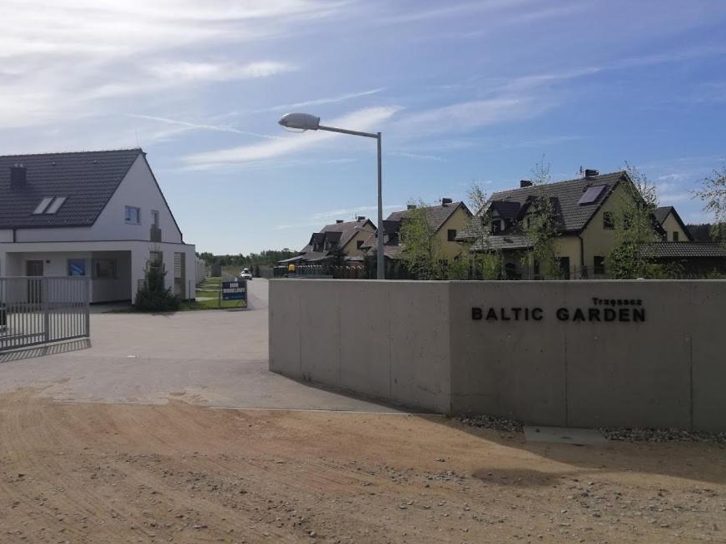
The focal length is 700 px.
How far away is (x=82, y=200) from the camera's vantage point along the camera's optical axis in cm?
3715

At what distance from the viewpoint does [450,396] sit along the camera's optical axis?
9.34 meters

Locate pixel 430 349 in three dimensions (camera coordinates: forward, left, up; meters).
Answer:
(9.64, -0.93, -1.07)

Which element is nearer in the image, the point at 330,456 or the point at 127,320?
the point at 330,456

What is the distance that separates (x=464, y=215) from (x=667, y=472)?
175 feet

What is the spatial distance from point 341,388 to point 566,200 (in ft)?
114

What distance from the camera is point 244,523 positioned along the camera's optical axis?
5.32m

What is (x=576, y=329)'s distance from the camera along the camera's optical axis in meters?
8.97

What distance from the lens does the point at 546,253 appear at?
95.8ft

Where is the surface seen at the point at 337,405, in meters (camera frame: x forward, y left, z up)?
(10.10, 0.36, -1.91)

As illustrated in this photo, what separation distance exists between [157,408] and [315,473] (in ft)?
12.6

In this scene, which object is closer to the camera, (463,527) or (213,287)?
(463,527)

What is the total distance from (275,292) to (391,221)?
2097 inches

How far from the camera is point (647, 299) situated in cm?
876

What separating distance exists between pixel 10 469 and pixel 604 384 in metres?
6.75

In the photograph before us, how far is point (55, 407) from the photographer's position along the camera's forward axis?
32.2 ft

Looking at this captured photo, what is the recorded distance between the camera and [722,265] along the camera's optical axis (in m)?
35.2

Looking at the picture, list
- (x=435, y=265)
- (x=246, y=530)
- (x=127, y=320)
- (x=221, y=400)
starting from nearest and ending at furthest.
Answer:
1. (x=246, y=530)
2. (x=221, y=400)
3. (x=127, y=320)
4. (x=435, y=265)

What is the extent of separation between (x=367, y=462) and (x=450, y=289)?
3.09 m

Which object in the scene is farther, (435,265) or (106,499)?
(435,265)

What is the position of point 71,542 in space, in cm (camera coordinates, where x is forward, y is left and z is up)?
(497, 205, -190)

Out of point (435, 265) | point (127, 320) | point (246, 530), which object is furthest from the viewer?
point (435, 265)

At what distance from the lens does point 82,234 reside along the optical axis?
35.6m
